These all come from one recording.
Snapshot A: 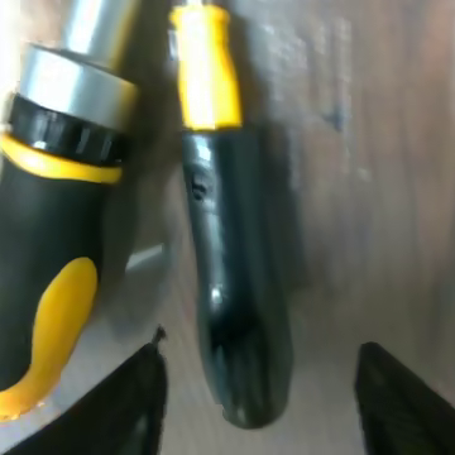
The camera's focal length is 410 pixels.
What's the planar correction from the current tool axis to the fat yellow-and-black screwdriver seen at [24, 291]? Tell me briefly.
4.7 cm left and 2.5 cm up should do it.
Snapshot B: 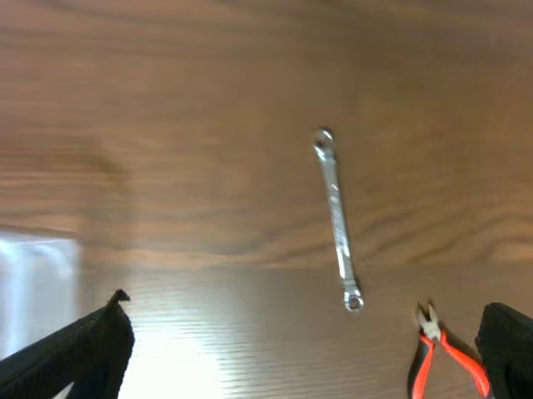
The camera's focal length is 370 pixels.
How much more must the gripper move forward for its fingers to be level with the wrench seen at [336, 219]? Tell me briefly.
Around 22.8 cm to go.
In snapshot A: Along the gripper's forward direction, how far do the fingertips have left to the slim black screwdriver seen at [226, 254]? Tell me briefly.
About 0.8 cm.
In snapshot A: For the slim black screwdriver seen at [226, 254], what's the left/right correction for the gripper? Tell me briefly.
Roughly 0.7 cm left for the slim black screwdriver seen at [226, 254].
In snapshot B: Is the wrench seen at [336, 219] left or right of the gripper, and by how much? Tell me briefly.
Approximately 3.0 cm right.
